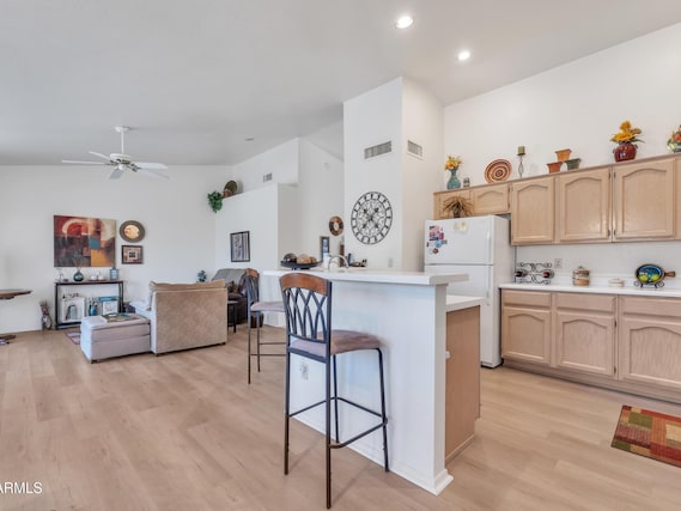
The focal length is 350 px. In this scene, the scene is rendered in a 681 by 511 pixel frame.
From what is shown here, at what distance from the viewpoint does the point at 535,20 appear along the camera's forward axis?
3113 millimetres

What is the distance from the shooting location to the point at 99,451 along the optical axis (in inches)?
86.0

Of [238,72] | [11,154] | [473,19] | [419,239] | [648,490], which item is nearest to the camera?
[648,490]

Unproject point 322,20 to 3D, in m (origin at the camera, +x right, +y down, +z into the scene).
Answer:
(-0.15, -2.00, 2.96)

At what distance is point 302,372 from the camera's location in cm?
260

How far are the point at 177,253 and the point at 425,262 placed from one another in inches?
221

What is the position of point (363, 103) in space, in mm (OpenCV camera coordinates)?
(290, -1932, 4419)

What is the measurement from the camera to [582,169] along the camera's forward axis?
3.45 metres

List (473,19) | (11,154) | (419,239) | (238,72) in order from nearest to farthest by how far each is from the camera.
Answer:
(473,19)
(238,72)
(419,239)
(11,154)

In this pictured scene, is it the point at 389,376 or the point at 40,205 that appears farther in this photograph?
the point at 40,205

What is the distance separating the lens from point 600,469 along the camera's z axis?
1993mm

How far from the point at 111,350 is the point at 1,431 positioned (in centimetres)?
179

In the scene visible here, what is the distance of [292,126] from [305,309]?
14.4 feet

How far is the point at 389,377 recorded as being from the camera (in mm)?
2018

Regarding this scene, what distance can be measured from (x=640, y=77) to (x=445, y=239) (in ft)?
7.93

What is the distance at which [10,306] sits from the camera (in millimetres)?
5788

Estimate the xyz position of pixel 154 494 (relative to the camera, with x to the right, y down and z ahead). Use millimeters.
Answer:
(-957, 1235, 1790)

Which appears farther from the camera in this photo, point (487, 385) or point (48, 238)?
point (48, 238)

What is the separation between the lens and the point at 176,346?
4.46 metres

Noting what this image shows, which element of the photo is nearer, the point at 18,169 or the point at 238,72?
the point at 238,72

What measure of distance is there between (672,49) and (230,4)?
400cm

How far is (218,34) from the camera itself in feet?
9.74

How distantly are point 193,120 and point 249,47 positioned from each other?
1.97 m
